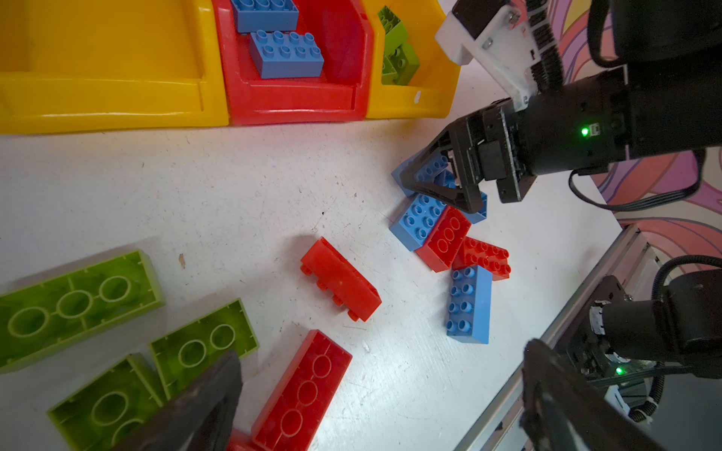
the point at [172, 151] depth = 0.192 meters
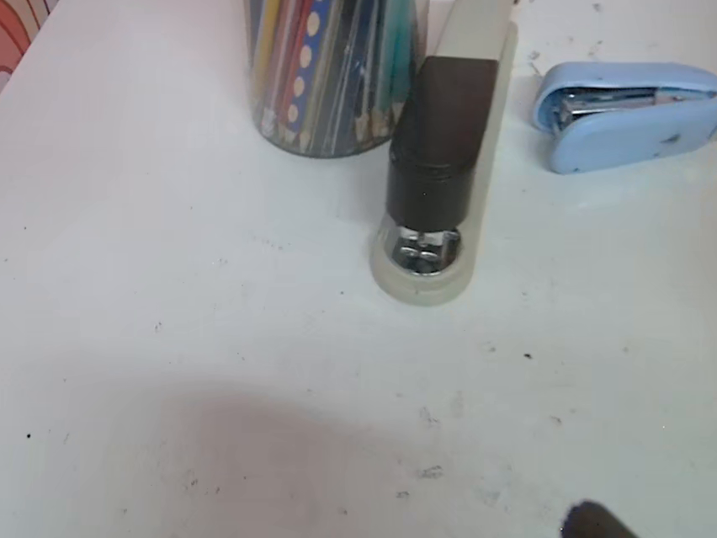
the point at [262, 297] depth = 0.235 meters
